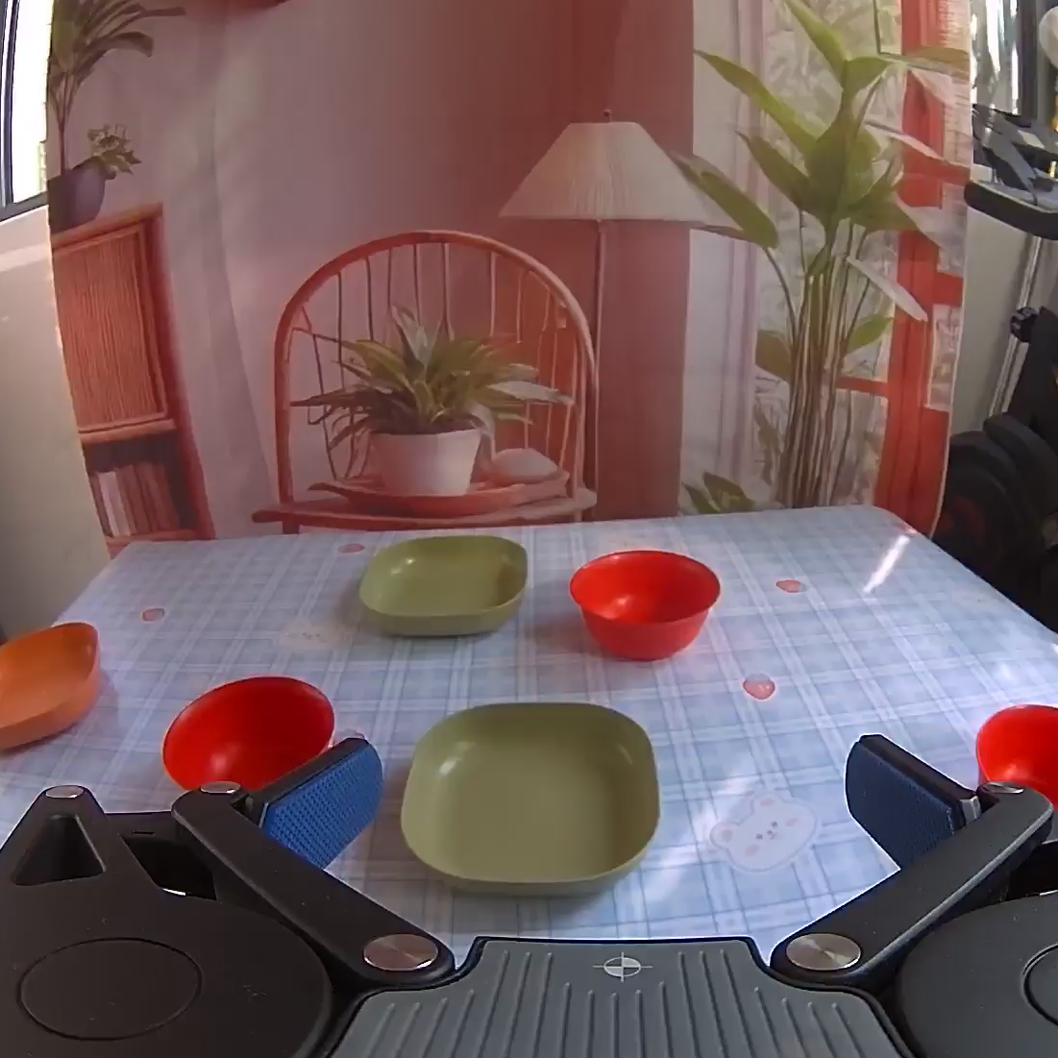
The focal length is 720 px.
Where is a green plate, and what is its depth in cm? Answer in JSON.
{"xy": [521, 798], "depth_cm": 42.5}
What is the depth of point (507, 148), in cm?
72.7
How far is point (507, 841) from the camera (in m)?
0.40
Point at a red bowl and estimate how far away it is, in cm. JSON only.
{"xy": [644, 602], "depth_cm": 61.9}
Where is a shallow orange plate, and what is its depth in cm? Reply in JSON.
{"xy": [35, 684], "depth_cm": 49.5}
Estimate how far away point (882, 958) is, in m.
0.06
